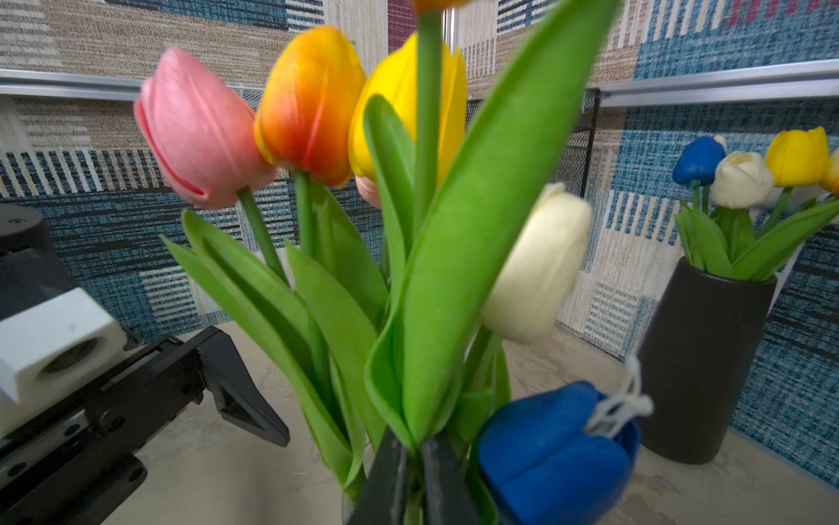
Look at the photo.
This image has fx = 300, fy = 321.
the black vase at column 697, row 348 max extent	8.1 inches
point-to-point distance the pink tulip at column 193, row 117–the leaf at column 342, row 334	3.3 inches
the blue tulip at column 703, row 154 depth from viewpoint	10.5 inches
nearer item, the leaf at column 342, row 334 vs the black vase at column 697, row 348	the leaf
